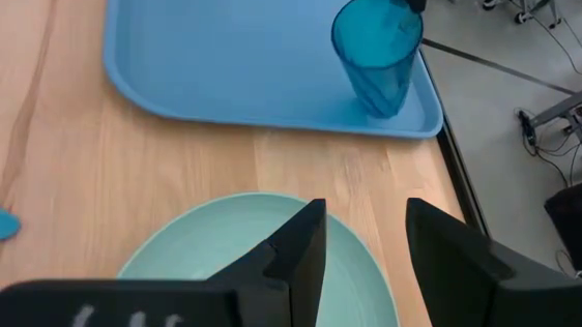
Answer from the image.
Which is nearer the fingertip pads, the cup located at <378, 27> or the plate located at <212, 234>? Answer in a sentence.
Of the cup located at <378, 27> and the plate located at <212, 234>, the fingers are closer to the plate.
displacement to the large bright blue plastic tray located at <220, 55>, fingertip origin, gripper axes
(in inches) Answer in a sentence.
The hand-frame displacement from the fingertips to the large bright blue plastic tray located at <220, 55> is 5.5 in left, 1.0 in up and 11.9 in forward.
